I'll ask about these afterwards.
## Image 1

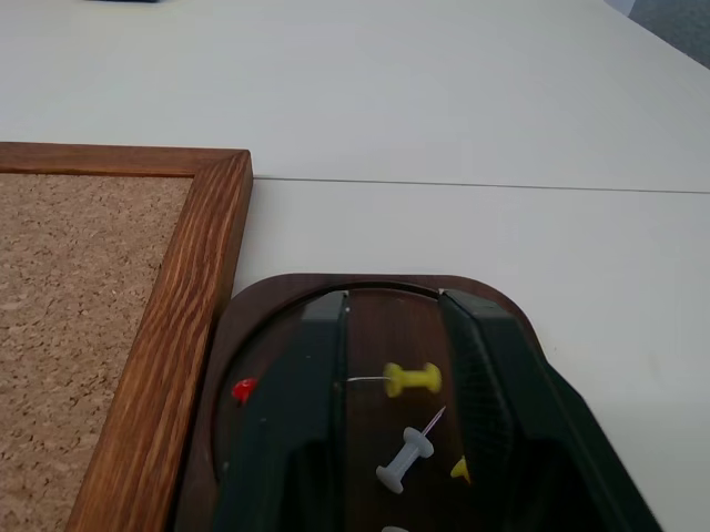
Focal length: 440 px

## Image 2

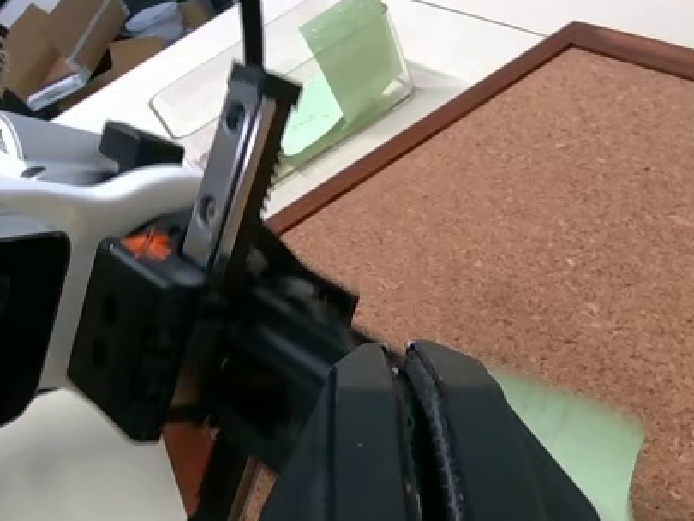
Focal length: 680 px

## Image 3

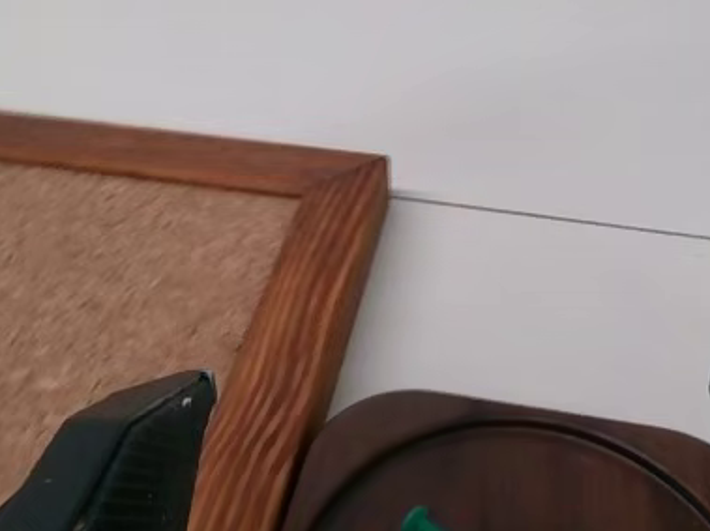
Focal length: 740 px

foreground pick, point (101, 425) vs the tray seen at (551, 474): point (101, 425)
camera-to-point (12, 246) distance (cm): 18.6
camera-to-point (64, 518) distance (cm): 6.2
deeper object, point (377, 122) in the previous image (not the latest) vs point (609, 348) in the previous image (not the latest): point (377, 122) in the previous image (not the latest)
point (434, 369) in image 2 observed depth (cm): 8.1
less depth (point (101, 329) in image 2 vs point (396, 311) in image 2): point (101, 329) in image 2
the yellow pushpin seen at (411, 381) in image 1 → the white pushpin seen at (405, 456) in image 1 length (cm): 2.1
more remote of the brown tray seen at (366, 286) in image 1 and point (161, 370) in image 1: brown tray seen at (366, 286) in image 1
